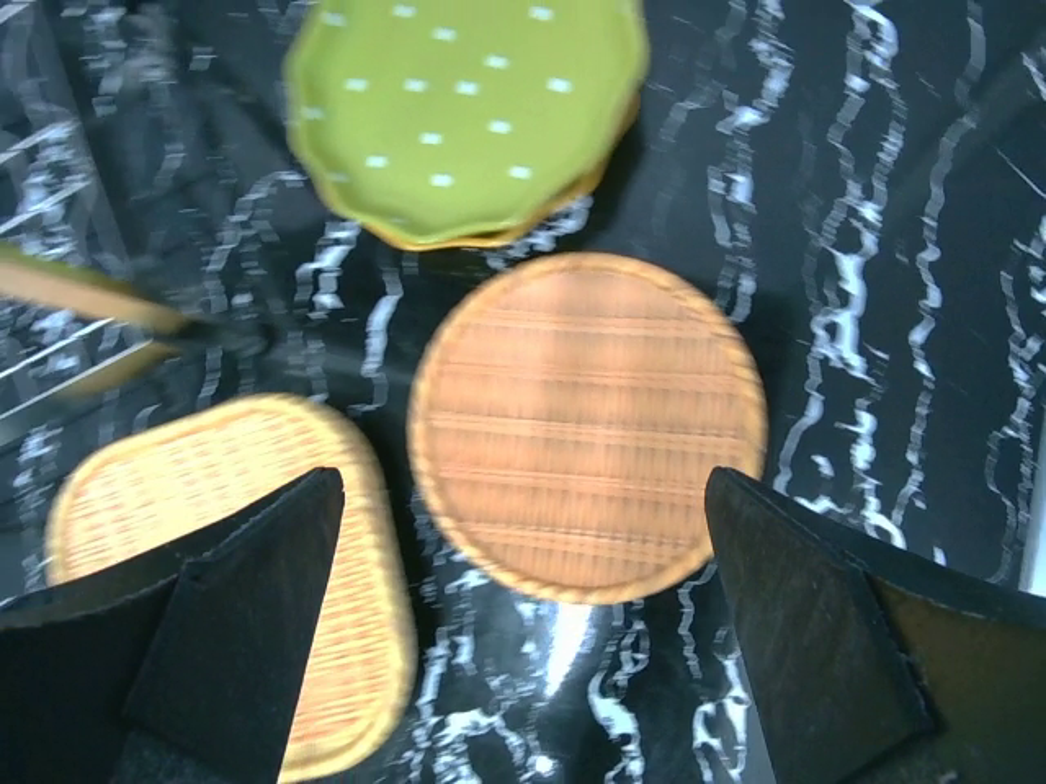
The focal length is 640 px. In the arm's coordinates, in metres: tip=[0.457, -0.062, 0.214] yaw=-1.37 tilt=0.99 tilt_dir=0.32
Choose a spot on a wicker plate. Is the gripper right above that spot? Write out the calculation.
Wicker plate: pixel (165, 482)
Spot straight below the gripper: (587, 474)
Offset right in the image: about -0.237 m
Offset up in the image: about -0.005 m
Image right, in the arm's axes = (cos(yaw), sin(yaw)) = (cos(-1.37), sin(-1.37)) = (0.199, -0.980)
Image up, in the arm's axes = (-sin(yaw), cos(yaw)) = (0.980, 0.199)
Move = offset right * image right + offset up * image up = -0.237 * (0.199, -0.980) + (-0.005) * (0.980, 0.199) = (-0.052, 0.231) m
Goal = tip + move = (0.457, -0.062) + (-0.052, 0.231) = (0.405, 0.169) m
Length of the move = sqrt((-0.052)^2 + 0.231^2) = 0.237 m
Lined up (within 0.02 m)? 0.237 >= 0.02, so no
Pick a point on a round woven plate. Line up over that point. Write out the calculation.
Round woven plate: pixel (585, 391)
Spot straight below the gripper: (587, 474)
Offset right in the image: about 0.001 m
Offset up in the image: about 0.043 m
Image right, in the arm's axes = (cos(yaw), sin(yaw)) = (cos(-1.37), sin(-1.37)) = (0.199, -0.980)
Image up, in the arm's axes = (-sin(yaw), cos(yaw)) = (0.980, 0.199)
Move = offset right * image right + offset up * image up = 0.001 * (0.199, -0.980) + 0.043 * (0.980, 0.199) = (0.042, 0.008) m
Goal = tip + move = (0.457, -0.062) + (0.042, 0.008) = (0.499, -0.054) m
Length of the move = sqrt(0.042^2 + 0.008^2) = 0.043 m
Lined up before moving (within 0.02 m)? 0.043 >= 0.02, so no
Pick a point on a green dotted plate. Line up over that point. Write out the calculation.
Green dotted plate: pixel (445, 118)
Spot straight below the gripper: (587, 474)
Offset right in the image: about -0.072 m
Offset up in the image: about 0.190 m
Image right, in the arm's axes = (cos(yaw), sin(yaw)) = (cos(-1.37), sin(-1.37)) = (0.199, -0.980)
Image up, in the arm's axes = (-sin(yaw), cos(yaw)) = (0.980, 0.199)
Move = offset right * image right + offset up * image up = -0.072 * (0.199, -0.980) + 0.190 * (0.980, 0.199) = (0.172, 0.108) m
Goal = tip + move = (0.457, -0.062) + (0.172, 0.108) = (0.629, 0.046) m
Length of the move = sqrt(0.172^2 + 0.108^2) = 0.203 m
Lined up before moving (within 0.02 m)? 0.203 >= 0.02, so no
